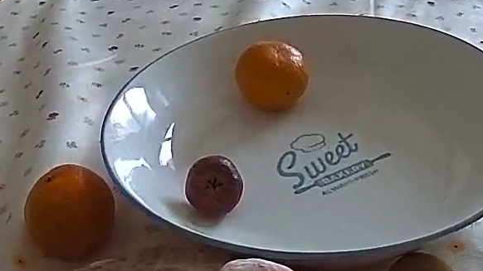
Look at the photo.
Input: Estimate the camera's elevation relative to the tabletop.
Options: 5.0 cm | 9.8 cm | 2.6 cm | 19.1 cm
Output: 19.1 cm
